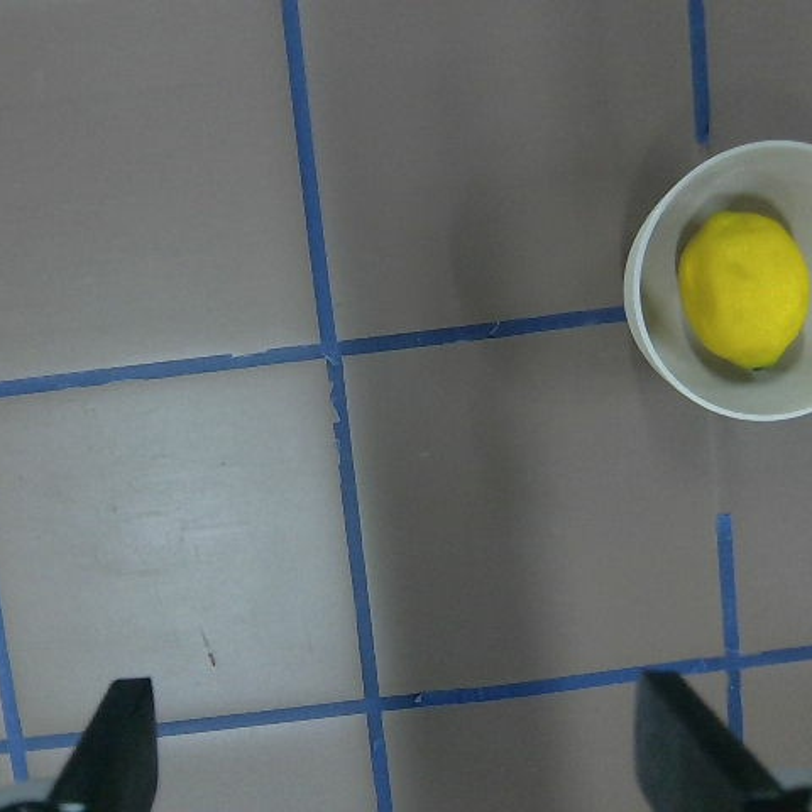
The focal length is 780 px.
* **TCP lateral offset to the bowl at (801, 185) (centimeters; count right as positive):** 25
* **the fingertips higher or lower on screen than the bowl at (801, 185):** lower
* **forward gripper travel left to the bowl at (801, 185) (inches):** 12
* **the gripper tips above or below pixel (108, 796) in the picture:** above
